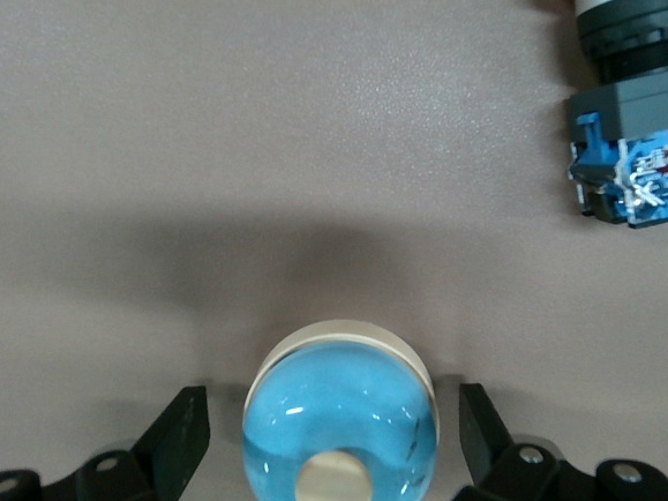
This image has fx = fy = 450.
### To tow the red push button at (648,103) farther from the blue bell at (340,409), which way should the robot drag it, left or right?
right

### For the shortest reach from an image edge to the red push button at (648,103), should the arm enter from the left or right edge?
right

